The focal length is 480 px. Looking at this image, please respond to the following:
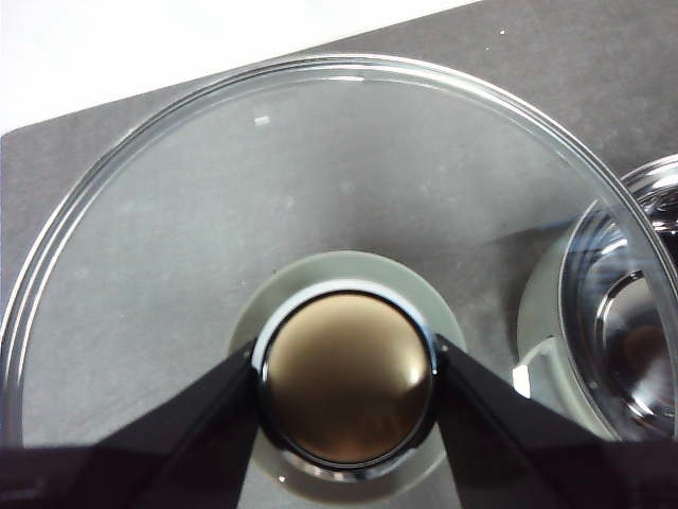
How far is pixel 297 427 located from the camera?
0.344 ft

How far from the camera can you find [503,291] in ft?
1.521

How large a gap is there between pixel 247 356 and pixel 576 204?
45.6cm

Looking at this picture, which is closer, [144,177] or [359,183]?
[359,183]

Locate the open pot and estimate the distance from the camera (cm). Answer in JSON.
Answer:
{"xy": [625, 319], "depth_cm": 38.3}

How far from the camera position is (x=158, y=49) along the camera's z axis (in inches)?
21.38

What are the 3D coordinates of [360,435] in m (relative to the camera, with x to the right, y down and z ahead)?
(0.003, 0.039, 0.104)

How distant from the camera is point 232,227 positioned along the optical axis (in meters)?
0.533

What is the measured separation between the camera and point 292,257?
51.0cm

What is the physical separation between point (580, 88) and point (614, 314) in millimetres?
277

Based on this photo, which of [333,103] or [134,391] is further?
[333,103]

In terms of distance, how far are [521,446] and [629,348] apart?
358mm

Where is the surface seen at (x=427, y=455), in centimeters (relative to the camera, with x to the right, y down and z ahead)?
(2.0, 4.9, 11.8)

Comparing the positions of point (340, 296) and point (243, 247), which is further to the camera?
point (243, 247)

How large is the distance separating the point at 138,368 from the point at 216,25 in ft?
1.235

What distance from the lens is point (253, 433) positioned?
112 mm

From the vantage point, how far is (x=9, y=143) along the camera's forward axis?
0.631 m

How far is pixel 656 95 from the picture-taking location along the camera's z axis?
0.514 m
